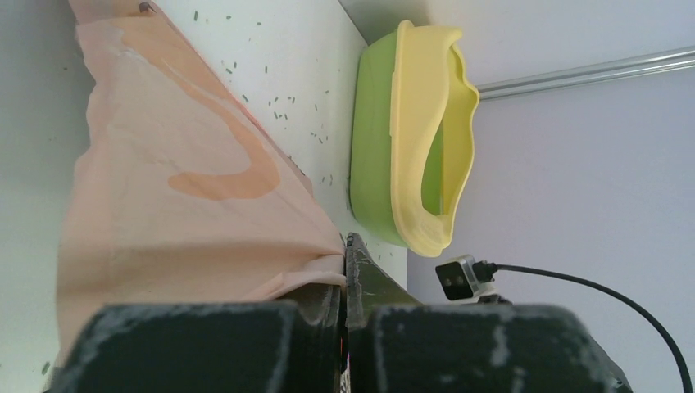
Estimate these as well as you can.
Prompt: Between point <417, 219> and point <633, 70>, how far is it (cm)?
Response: 56.3cm

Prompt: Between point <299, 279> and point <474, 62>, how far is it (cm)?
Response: 72.0cm

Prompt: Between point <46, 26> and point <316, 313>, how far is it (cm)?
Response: 23.0cm

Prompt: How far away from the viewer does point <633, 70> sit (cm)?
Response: 66.9cm

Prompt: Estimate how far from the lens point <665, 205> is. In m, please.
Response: 0.618m

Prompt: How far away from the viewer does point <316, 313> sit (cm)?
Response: 7.0cm

